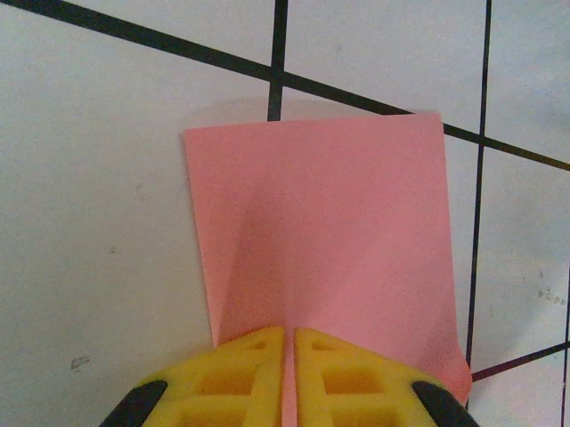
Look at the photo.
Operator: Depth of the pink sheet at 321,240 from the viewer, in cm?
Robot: Around 10.1 centimeters.
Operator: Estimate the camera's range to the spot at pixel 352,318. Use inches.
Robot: Around 4.3 inches.
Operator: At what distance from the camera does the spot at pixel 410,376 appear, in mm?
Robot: Around 66 millimeters.
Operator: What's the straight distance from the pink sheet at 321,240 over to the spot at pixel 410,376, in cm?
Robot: Around 4.4 centimeters.
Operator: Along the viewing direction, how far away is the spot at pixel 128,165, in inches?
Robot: Around 2.9 inches.
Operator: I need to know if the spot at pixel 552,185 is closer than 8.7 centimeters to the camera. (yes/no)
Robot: No.
